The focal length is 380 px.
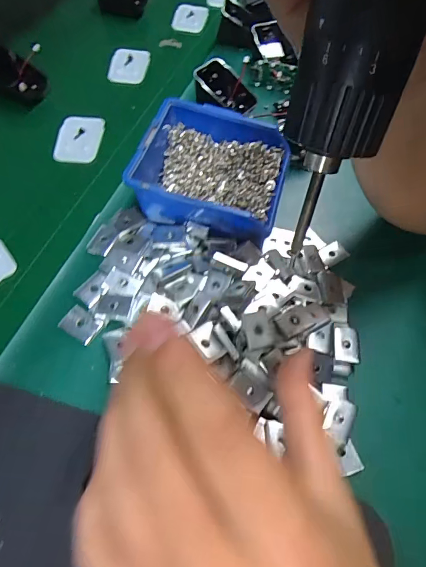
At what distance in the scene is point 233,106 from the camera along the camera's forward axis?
0.428m

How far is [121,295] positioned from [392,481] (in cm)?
23.6

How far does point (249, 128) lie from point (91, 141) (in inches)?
6.90

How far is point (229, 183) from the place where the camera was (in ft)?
1.105

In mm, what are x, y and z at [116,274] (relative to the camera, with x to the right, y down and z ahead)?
(-78, -7, 306)

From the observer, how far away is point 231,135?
13.76 inches

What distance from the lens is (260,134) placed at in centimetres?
34.3

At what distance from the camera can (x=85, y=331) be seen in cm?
28.7

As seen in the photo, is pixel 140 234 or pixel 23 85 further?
pixel 23 85

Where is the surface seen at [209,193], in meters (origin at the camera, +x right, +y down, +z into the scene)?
(-0.003, -0.079, 0.332)

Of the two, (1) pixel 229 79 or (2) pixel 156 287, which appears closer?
(2) pixel 156 287

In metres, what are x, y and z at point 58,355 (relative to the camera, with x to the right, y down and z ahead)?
(-0.114, 0.053, 0.279)

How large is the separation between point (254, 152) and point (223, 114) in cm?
4.4

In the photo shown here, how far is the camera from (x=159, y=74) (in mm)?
526

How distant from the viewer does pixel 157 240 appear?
0.317m

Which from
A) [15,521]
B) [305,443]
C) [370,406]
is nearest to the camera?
[305,443]

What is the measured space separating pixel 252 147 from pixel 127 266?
0.158 metres

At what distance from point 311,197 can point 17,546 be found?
0.248 metres

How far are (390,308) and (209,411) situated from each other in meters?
0.262

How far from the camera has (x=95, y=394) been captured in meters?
0.266

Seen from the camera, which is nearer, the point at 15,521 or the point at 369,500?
the point at 15,521

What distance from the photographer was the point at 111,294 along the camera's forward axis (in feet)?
0.971

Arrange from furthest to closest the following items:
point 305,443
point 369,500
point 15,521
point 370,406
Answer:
point 370,406 > point 369,500 > point 15,521 > point 305,443
